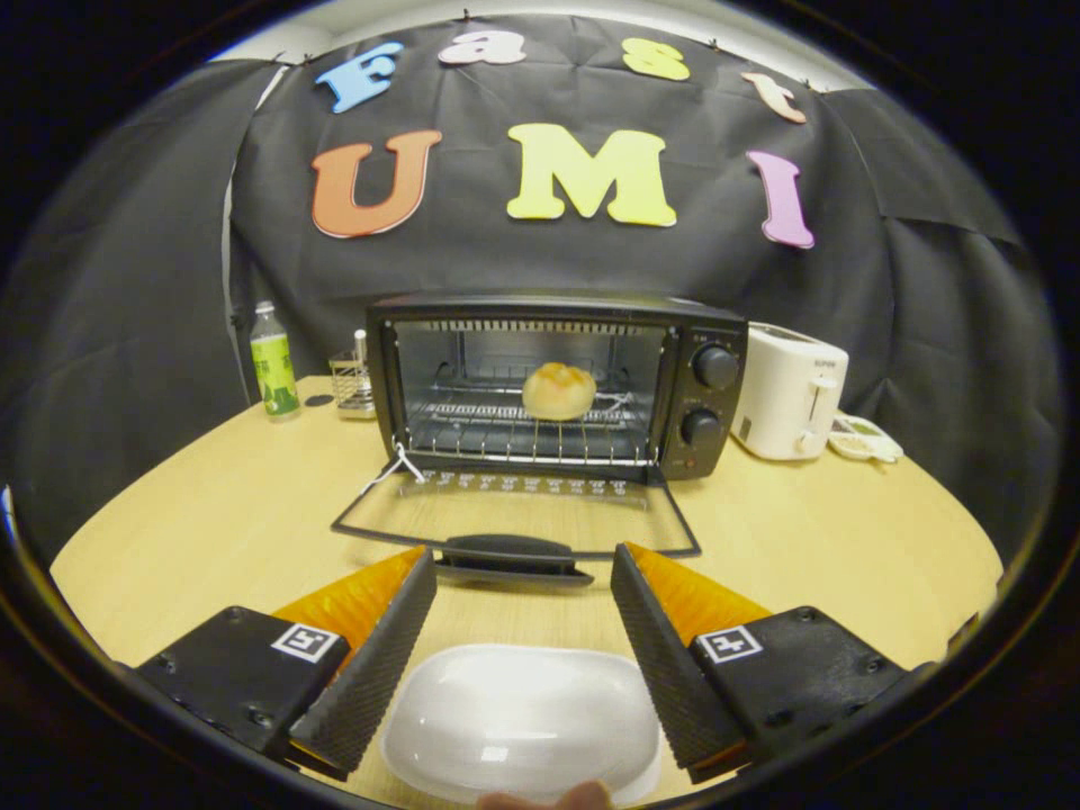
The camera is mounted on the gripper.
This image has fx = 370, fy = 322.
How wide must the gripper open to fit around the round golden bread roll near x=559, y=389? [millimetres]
Approximately 66 millimetres.
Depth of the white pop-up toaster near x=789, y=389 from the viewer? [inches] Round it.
Approximately 13 inches.
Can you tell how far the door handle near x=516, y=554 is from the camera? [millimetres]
Approximately 217 millimetres.
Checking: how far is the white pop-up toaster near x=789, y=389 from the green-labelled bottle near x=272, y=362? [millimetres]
Approximately 677 millimetres.
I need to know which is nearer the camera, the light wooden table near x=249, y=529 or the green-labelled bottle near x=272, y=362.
The light wooden table.
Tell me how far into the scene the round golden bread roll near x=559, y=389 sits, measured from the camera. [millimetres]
Approximately 320 millimetres.
